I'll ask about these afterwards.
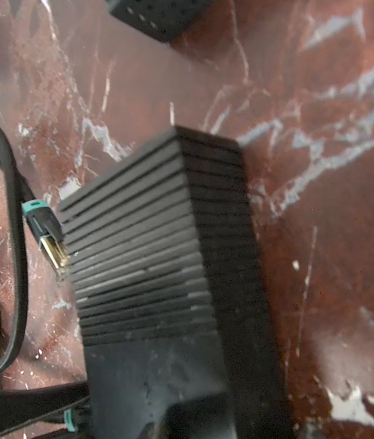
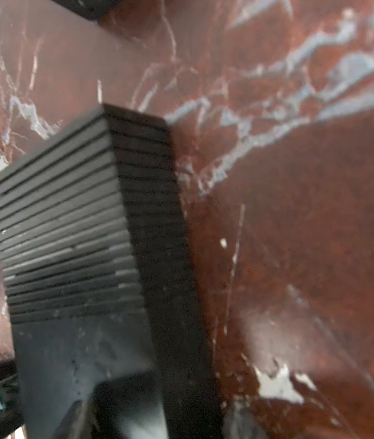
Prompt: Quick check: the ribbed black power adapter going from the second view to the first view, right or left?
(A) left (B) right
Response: (B)

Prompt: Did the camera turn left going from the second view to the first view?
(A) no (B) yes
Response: (B)

